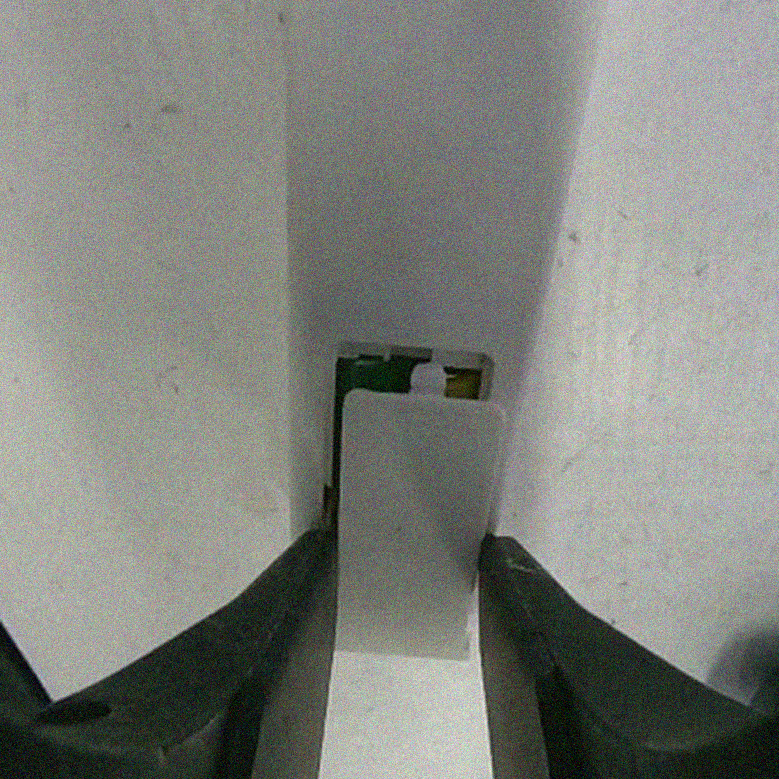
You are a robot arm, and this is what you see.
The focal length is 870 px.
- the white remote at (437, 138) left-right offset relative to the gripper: Right: 0.2 inches
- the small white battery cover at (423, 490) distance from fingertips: 0.7 inches
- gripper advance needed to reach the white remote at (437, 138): 0.4 inches
